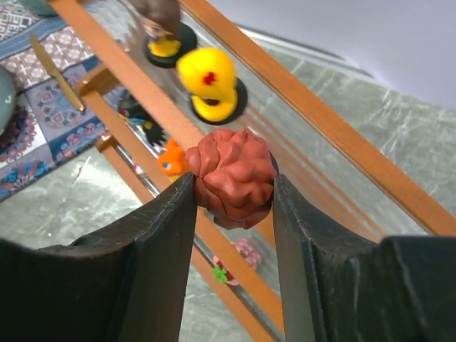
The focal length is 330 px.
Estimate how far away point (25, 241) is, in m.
0.509
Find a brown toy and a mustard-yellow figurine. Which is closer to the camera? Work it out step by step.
Brown toy: at (231, 163), depth ≈ 13.6 cm
Mustard-yellow figurine: at (207, 71), depth ≈ 20.1 cm
Depths: 13.6 < 20.1
Closer to the camera: brown toy
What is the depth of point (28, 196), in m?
0.533
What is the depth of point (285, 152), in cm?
24.8
